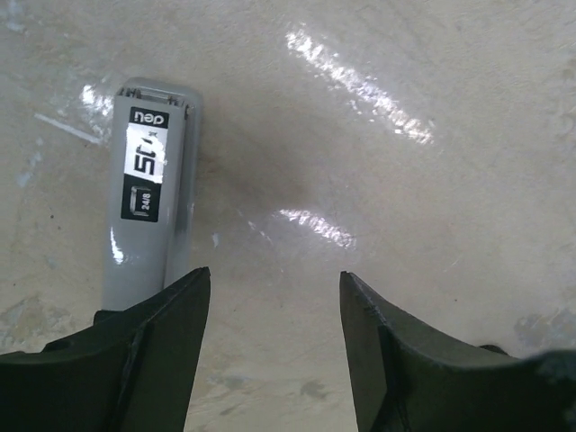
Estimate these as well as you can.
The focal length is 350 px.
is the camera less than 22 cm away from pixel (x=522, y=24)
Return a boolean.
True

